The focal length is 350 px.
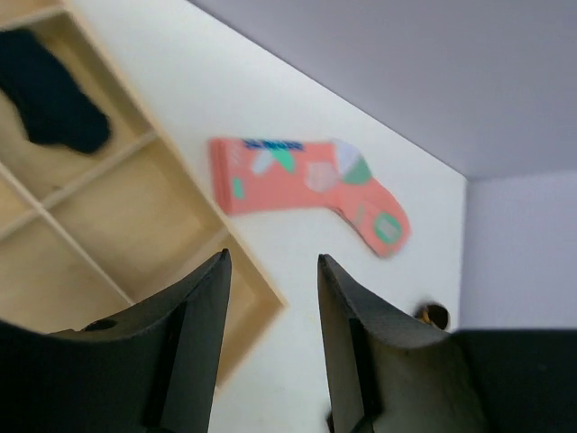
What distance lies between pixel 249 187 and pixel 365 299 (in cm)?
31.7

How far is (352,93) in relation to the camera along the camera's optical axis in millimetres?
517

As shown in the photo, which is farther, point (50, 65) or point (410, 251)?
point (410, 251)

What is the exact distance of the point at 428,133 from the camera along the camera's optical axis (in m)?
0.61

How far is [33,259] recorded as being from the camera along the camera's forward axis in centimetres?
27.9

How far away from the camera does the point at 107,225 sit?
0.32m

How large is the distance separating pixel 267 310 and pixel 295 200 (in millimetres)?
142

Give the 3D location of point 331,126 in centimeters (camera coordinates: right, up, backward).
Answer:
(6.4, 13.4, -51.4)

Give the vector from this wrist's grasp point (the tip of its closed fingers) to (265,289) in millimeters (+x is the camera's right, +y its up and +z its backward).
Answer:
(-18, -60, -241)

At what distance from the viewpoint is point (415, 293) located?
2.109ft

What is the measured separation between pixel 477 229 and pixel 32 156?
0.82 meters

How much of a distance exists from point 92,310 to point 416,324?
0.30 m

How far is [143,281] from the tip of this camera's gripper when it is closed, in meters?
0.23

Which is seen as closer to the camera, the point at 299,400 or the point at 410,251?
the point at 299,400

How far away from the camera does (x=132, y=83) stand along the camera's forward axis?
338mm

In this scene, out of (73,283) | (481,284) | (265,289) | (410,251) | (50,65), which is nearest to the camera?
(50,65)

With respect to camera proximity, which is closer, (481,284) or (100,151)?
(100,151)

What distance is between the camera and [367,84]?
0.49 m

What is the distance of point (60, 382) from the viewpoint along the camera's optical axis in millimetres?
45

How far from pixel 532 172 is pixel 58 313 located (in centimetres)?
83.7

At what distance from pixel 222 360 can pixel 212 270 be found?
0.910 ft

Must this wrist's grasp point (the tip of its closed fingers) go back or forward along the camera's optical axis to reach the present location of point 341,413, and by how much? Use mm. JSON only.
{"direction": "back", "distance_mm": 63}

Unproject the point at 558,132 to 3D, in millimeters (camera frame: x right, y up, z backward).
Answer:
(422, 135, -543)

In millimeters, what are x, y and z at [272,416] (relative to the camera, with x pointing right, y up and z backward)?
(-18, -242, -430)

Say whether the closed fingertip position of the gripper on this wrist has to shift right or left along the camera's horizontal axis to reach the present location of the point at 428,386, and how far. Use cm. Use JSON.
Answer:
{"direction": "right", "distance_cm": 2.3}

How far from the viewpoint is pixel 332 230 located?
0.51m

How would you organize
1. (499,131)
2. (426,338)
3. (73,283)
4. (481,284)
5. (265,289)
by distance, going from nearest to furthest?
(426,338)
(73,283)
(265,289)
(499,131)
(481,284)
